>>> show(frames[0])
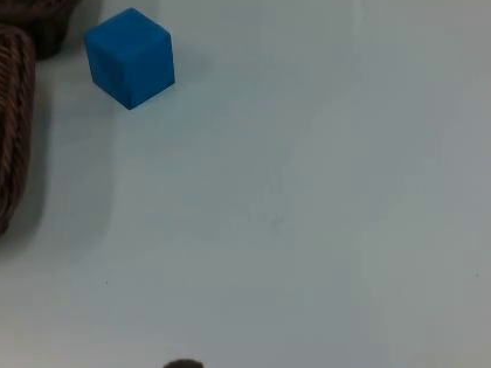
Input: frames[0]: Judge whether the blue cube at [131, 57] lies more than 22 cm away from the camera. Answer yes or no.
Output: Yes
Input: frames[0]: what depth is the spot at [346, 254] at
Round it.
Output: ~48 cm
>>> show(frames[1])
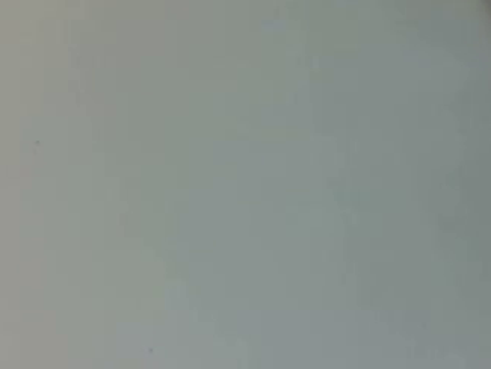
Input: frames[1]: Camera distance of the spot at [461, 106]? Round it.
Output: ~57 cm
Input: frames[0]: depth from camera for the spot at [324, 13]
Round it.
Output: ~66 cm
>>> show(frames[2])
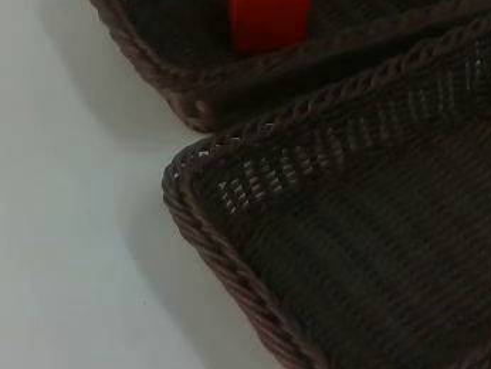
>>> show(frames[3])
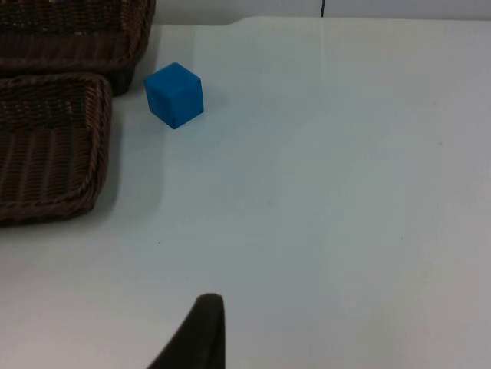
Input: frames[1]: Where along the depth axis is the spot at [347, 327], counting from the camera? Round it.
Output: ~47 cm
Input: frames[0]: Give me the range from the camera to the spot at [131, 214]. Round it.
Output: ~50 cm
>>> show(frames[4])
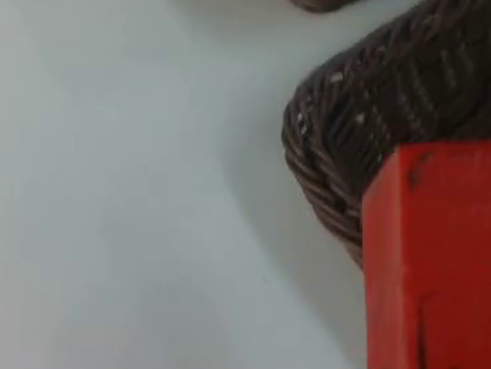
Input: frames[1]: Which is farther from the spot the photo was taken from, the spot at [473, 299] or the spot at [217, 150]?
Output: The spot at [217, 150]
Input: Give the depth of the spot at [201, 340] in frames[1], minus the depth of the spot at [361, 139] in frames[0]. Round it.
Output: -8 cm
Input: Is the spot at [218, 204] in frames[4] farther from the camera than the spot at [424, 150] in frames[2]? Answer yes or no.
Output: No
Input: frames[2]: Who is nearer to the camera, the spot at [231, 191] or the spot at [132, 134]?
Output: The spot at [231, 191]
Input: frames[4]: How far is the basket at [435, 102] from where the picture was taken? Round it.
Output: ~36 cm
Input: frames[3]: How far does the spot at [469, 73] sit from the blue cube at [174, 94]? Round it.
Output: ~40 cm
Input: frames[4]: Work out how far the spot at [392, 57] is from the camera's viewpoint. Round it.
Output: ~33 cm
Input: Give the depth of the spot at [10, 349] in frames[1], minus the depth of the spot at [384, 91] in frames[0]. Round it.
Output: -11 cm
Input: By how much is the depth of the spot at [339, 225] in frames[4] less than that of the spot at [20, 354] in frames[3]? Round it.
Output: 10 cm
